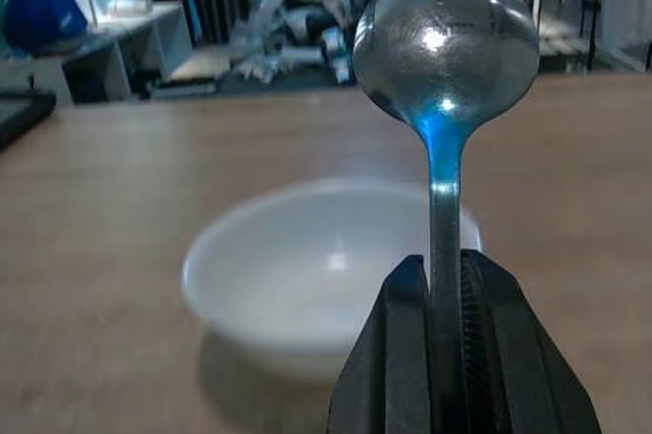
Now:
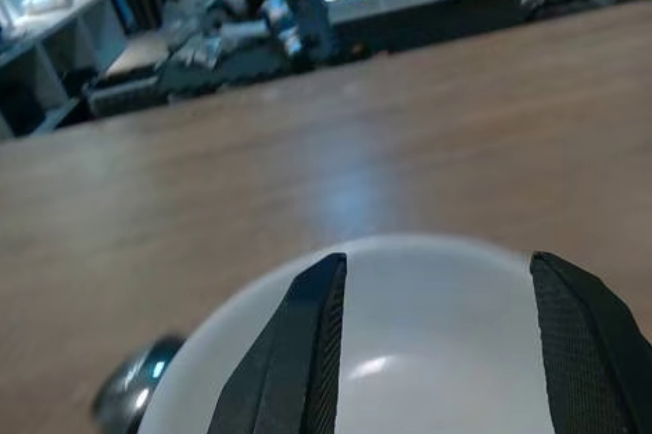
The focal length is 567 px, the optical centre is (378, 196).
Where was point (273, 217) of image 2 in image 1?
[293, 179]
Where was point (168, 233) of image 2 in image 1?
[212, 180]
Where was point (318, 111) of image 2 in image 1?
[344, 116]
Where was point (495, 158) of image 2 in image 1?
[470, 164]
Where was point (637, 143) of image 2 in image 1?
[580, 167]
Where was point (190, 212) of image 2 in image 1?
[231, 169]
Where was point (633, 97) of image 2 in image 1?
[592, 138]
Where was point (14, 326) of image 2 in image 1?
[94, 220]
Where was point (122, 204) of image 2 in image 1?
[180, 158]
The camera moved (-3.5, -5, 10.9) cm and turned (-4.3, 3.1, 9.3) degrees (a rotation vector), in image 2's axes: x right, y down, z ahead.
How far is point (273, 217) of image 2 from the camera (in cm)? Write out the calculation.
In image 1: (293, 179)
Lens distortion: small
With the camera's turn undone = (293, 179) rotated by (4.3, -3.1, -9.3) degrees = (256, 153)
Parallax in y = 153 - 217 = -64 px
Pixels from centre = 153 - 196 = -43 px
Depth = (focal length * move down - pixels from centre * move ahead) / parallax = (567 * (-5) - (-43) * 10.9) / (-64) = (-2835 - (-468.7)) / (-64) = -2366.3 / (-64) = 37.0 cm
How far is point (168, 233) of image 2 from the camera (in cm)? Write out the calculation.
In image 1: (212, 180)
Lens distortion: small
With the camera's turn undone = (212, 180) rotated by (4.3, -3.1, -9.3) degrees = (174, 167)
Parallax in y = 167 - 233 = -66 px
Pixels from centre = 167 - 196 = -29 px
Depth = (focal length * move down - pixels from centre * move ahead) / parallax = (567 * (-5) - (-29) * 10.9) / (-66) = (-2835 - (-316.1)) / (-66) = -2518.9 / (-66) = 38.2 cm
